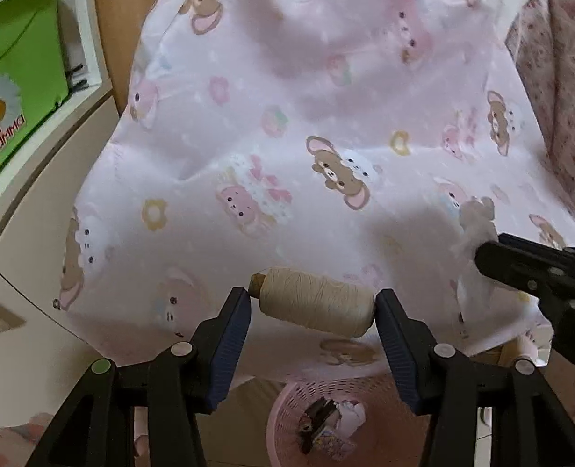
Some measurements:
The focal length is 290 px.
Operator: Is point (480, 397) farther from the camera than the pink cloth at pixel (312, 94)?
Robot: No
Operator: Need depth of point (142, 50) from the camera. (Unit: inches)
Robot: ~10.8 in
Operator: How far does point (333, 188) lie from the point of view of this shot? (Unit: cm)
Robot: ~25.8 cm
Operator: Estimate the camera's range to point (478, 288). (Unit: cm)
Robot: ~13.4 cm
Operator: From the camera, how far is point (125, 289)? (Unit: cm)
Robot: ~19.1 cm
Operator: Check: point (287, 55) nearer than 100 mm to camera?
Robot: No
